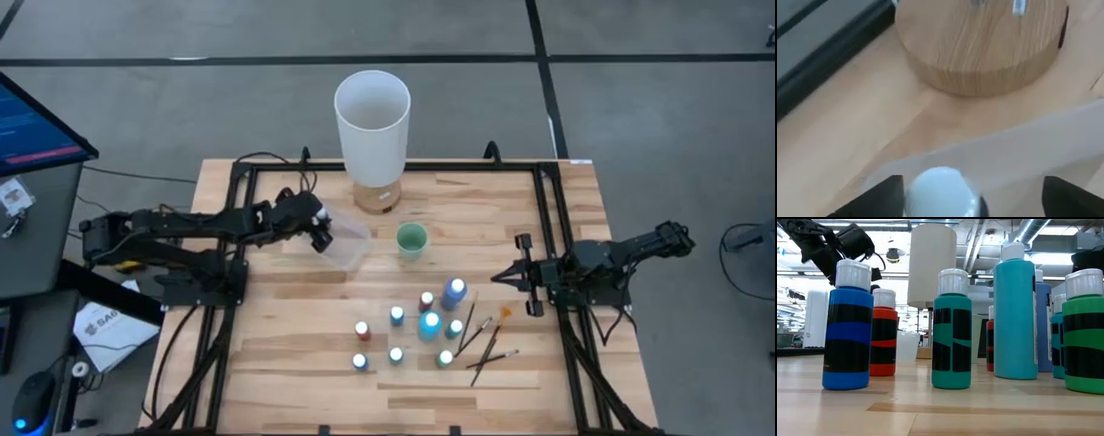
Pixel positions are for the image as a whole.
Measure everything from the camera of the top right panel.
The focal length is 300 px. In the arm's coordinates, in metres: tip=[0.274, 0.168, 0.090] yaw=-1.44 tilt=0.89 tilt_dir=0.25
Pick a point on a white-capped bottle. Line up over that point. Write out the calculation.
White-capped bottle: at (945, 210)
Where the gripper would land: (982, 190)
Offset right in the image: about -0.013 m
Offset up in the image: about -0.008 m
Image right, in the arm's axes = (cos(yaw), sin(yaw)) = (cos(-1.44), sin(-1.44)) = (0.130, -0.991)
Image up, in the arm's axes = (-sin(yaw), cos(yaw)) = (0.991, 0.130)
Move = offset right * image right + offset up * image up = -0.013 * (0.130, -0.991) + (-0.008) * (0.991, 0.130) = (-0.010, 0.012) m
Target = tip + move = (0.274, 0.168) + (-0.010, 0.012) = (0.264, 0.180) m
Length of the move = sqrt((-0.010)^2 + 0.012^2) = 0.016 m
Lined up already (within 0.02 m)? 0.016 < 0.02, so yes
